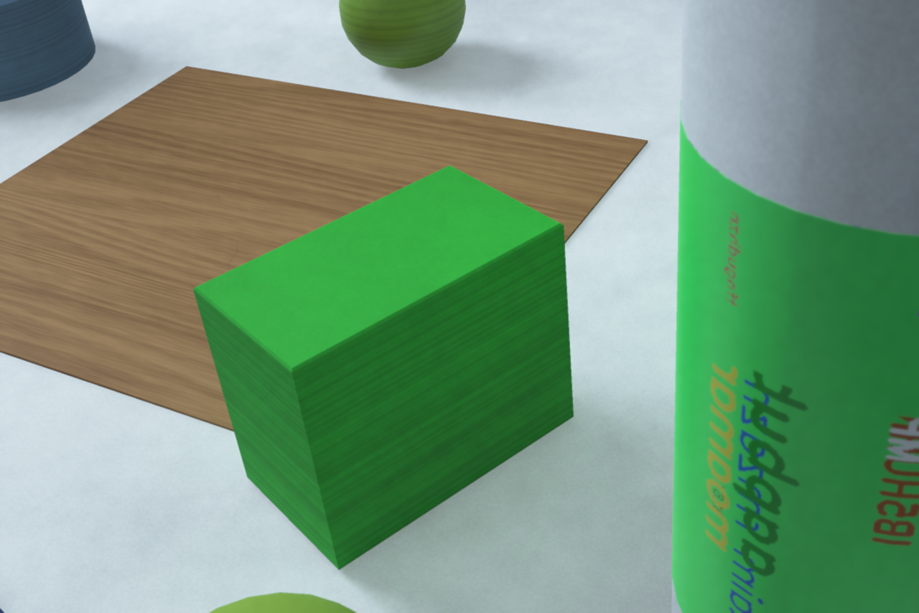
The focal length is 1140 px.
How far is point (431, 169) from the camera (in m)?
0.484
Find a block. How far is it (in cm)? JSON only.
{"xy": [393, 356], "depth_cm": 28.6}
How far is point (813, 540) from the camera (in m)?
0.189
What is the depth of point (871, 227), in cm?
15.2
